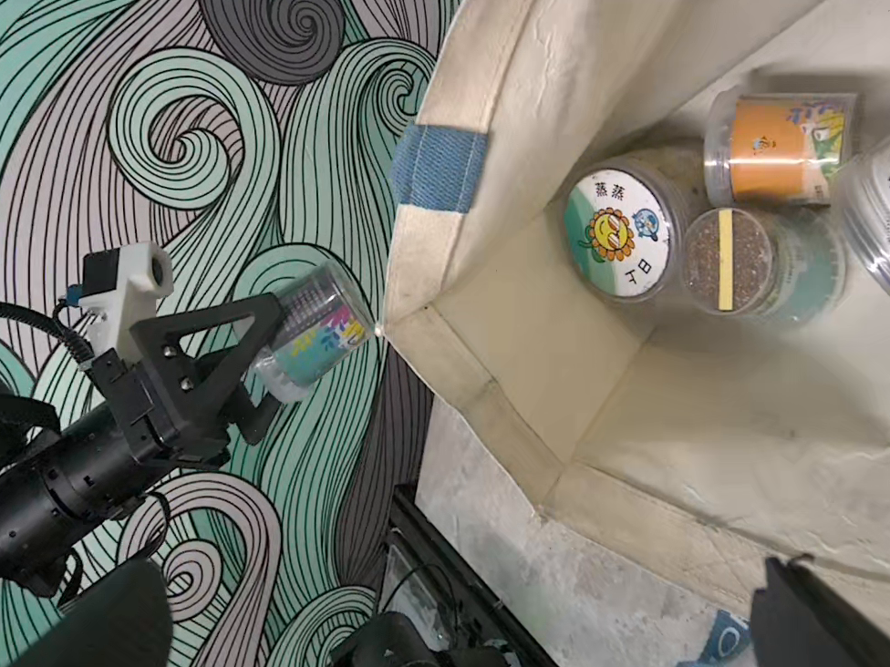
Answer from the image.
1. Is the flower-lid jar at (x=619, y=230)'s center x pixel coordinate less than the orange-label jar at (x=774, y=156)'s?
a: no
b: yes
b: yes
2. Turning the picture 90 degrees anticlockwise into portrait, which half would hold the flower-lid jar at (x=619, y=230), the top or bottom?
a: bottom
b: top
b: top
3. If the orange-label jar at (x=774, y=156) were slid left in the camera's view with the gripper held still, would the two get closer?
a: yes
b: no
a: yes
